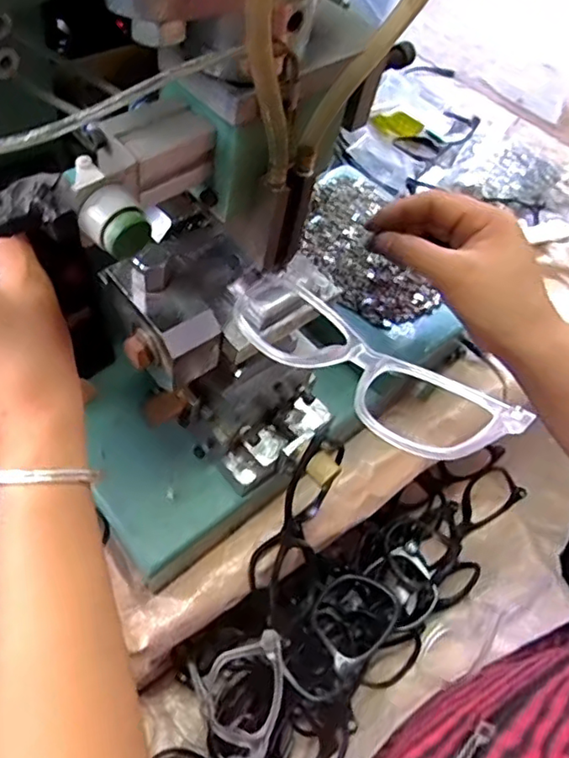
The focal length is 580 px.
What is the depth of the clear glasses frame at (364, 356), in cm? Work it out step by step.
Edge pixels: (234, 297), (498, 442)
Physical size: about 13.6 cm
Apparent size = sqrt((498 - 234)^2 + (442 - 297)^2) = 301 px
Distance = focal length * physical size / apparent size = 580 * 13.6 / 301 = 26.2 cm
